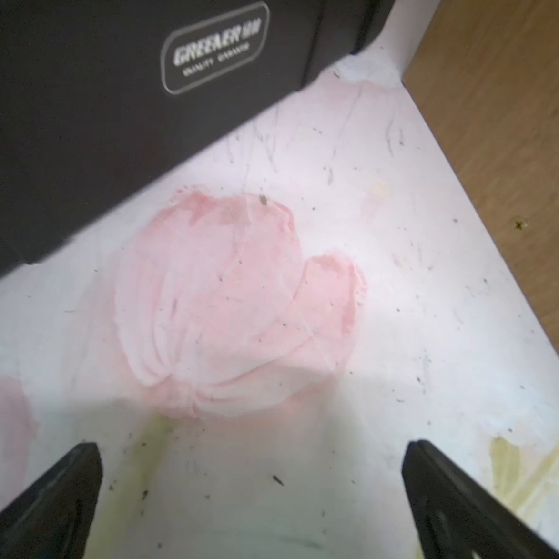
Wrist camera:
How far sideways must you move the gripper to be aligned with the black toolbox at (49, 124)?
a. 64 mm right
b. 64 mm left
Answer: b
What is the forward (approach-axis) distance from the jaw tips to the black toolbox at (49, 124)?
a. 48 mm
b. 103 mm
Answer: a
If I want the jaws centered on the black toolbox at (49, 124) vertically in the wrist view, how far up or down do I go?
a. 83 mm up
b. 83 mm down
Answer: a
